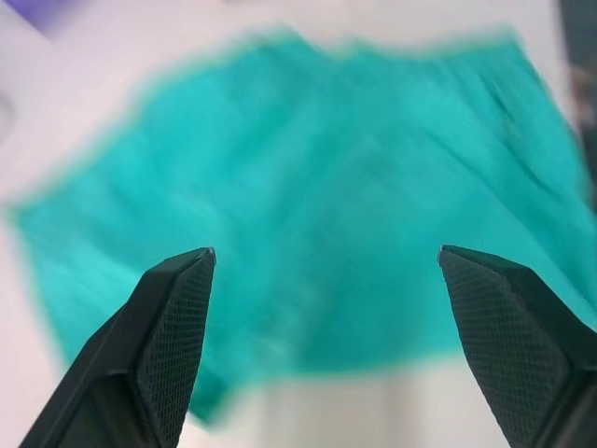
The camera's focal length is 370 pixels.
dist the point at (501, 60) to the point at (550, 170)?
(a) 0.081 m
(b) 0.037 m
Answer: a
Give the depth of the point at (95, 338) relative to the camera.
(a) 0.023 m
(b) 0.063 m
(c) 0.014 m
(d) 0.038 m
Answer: b
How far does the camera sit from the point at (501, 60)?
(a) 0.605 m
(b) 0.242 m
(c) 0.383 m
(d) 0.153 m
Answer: b
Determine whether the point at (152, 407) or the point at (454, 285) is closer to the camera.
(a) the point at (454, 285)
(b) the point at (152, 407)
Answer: b
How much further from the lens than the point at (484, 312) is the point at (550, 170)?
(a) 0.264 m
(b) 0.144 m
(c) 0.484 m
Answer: b
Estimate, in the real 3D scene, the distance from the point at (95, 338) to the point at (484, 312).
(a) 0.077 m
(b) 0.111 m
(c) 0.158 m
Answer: a
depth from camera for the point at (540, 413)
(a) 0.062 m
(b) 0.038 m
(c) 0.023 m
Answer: a
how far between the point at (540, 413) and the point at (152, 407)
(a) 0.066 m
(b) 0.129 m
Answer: a
